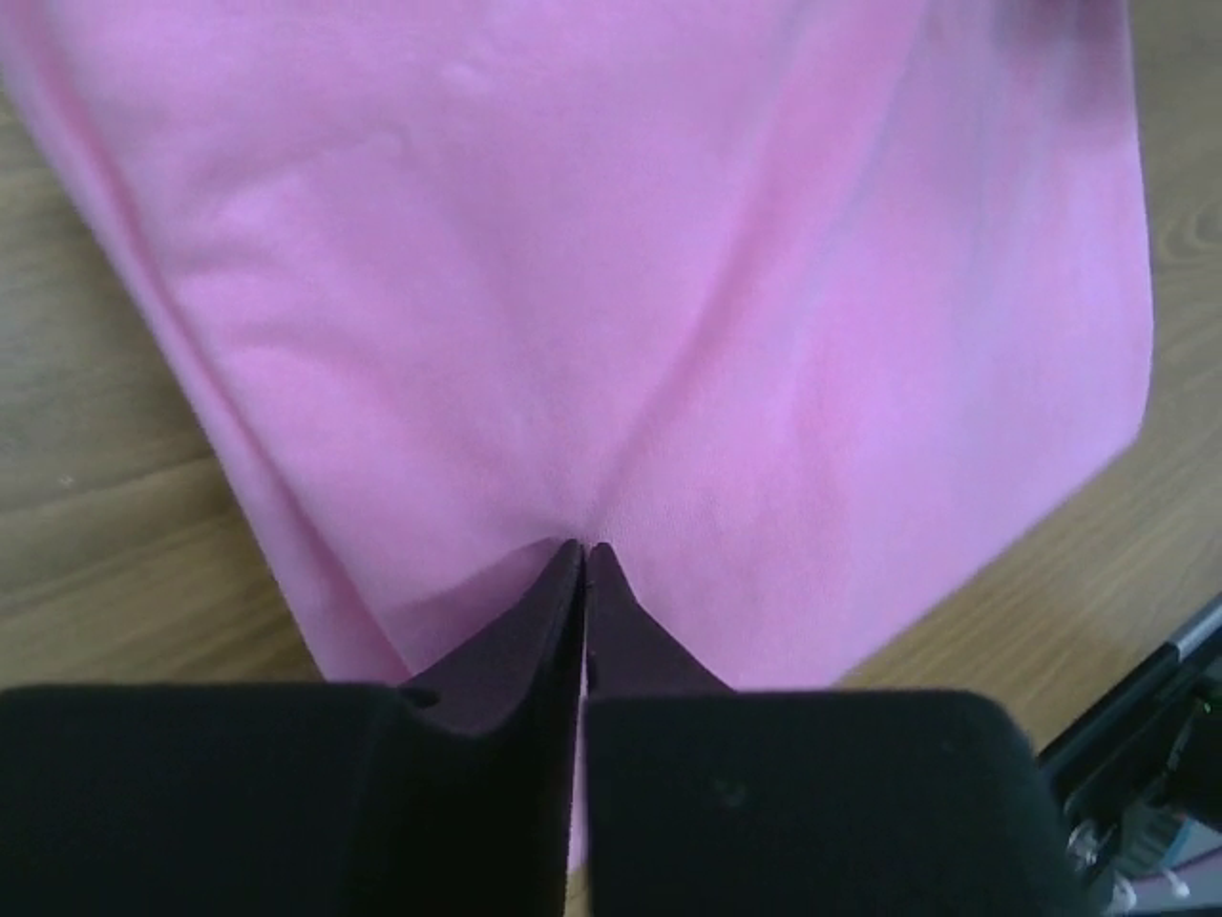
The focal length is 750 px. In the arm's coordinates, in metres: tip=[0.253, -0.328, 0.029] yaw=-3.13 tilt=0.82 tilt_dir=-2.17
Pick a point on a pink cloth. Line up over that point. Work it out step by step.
Pink cloth: at (726, 287)
Going straight down, the gripper lands at: (565, 550)
Gap right in the image ≈ 0.040 m
Gap up in the image ≈ 0.053 m
Image right, in the arm's axes = (cos(yaw), sin(yaw)) = (cos(-3.13), sin(-3.13)) = (-1.000, -0.012)
Image up, in the arm's axes = (-sin(yaw), cos(yaw)) = (0.012, -1.000)
Move = gap right × image right + gap up × image up = 0.040 × (-1.000, -0.012) + 0.053 × (0.012, -1.000) = (-0.039, -0.053) m
Target = tip + move = (0.253, -0.328) + (-0.039, -0.053) = (0.214, -0.381) m
Distance to move = √((-0.039)² + (-0.053)²) = 0.066 m
Already lined up (within 0.02 m)? 0.066 ≥ 0.02, so no
